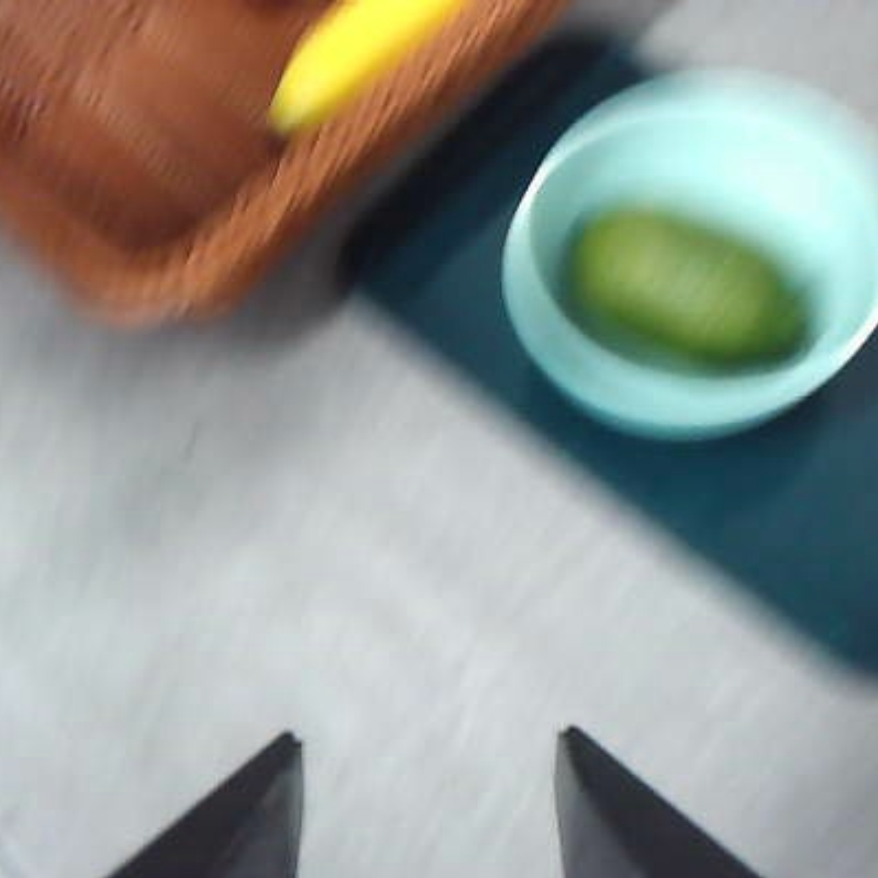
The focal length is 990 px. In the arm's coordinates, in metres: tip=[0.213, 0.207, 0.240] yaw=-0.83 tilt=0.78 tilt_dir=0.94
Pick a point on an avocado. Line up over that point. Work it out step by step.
Avocado: at (687, 289)
Spot straight below the gripper: (545, 866)
Error right in the picture ≈ 0.056 m
Error up in the picture ≈ 0.177 m
Picture right, in the arm's axes = (cos(yaw), sin(yaw)) = (cos(-0.83), sin(-0.83)) = (0.675, -0.738)
Picture up, in the arm's axes = (-sin(yaw), cos(yaw)) = (0.738, 0.675)
Move = error right × picture right + error up × picture up = 0.056 × (0.675, -0.738) + 0.177 × (0.738, 0.675) = (0.168, 0.078) m
New position = tip + move = (0.213, 0.207) + (0.168, 0.078) = (0.381, 0.285) m
Distance to move = √(0.168² + 0.078²) = 0.185 m
Lined up already (within 0.02 m)? 0.185 ≥ 0.02, so no
